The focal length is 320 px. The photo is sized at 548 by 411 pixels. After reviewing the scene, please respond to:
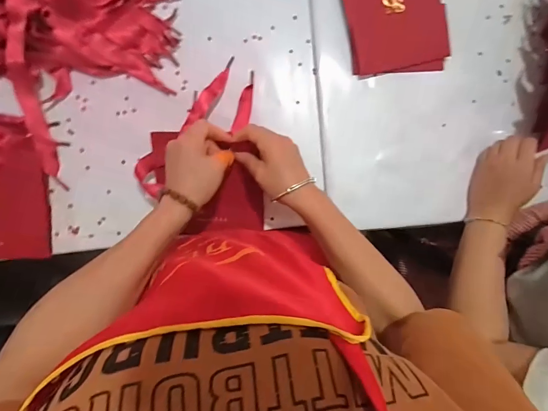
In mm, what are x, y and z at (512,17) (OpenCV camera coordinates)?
(365, -287, 465)

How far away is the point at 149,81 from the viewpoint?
0.453 m

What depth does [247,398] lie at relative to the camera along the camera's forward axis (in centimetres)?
16.0

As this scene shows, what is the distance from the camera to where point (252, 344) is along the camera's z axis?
18.2cm

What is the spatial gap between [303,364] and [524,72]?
55.6 centimetres

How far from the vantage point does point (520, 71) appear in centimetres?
46.8

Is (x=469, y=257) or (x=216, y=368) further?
(x=469, y=257)

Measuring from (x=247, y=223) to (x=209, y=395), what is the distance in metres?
0.312

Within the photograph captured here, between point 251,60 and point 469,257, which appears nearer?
point 469,257

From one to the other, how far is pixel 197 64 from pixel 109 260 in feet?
0.932

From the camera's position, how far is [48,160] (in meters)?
0.456

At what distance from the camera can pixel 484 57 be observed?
466 millimetres

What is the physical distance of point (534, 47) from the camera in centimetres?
46.1

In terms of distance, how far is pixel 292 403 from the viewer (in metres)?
0.159

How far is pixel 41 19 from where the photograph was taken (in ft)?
1.388

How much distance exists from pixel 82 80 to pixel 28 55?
0.185 feet

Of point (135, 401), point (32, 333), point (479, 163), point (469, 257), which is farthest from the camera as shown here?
point (479, 163)

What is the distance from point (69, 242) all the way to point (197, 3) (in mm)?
363

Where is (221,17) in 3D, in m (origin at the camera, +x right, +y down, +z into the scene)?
(-0.068, -0.255, 0.460)

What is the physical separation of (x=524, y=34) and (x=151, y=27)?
54.0 cm

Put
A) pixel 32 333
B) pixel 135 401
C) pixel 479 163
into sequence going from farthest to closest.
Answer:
pixel 479 163, pixel 32 333, pixel 135 401

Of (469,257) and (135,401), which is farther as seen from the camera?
(469,257)

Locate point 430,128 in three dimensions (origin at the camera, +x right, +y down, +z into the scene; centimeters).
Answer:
(23.7, -11.4, 46.6)
